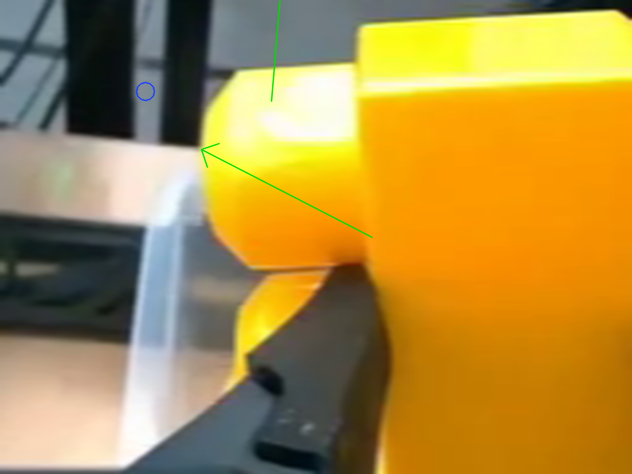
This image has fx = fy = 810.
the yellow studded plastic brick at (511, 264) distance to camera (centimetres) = 9
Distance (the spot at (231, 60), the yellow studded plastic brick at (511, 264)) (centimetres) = 225
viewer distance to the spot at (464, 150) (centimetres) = 9
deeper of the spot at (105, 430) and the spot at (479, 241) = spot at (105, 430)
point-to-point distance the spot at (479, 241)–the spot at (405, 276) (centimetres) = 1
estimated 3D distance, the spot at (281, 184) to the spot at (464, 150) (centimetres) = 2
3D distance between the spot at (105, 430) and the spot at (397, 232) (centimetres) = 35
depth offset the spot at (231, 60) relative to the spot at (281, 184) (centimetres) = 218
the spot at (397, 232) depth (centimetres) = 9
